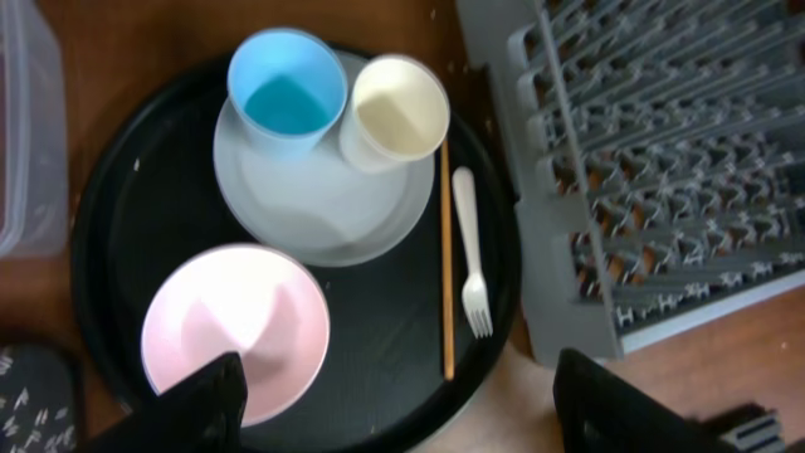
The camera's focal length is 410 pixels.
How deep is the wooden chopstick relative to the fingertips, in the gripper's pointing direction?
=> 22.1cm
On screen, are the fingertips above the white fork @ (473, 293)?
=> No
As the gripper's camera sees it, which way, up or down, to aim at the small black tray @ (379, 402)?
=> Down
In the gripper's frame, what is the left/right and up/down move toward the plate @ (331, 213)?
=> Left 6.3cm / down 7.4cm
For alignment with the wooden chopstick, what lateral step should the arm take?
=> Right 4.2cm
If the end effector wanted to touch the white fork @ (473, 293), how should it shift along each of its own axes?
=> Right 6.7cm / down 15.6cm / forward 25.1cm
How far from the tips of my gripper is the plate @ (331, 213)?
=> 27.2cm
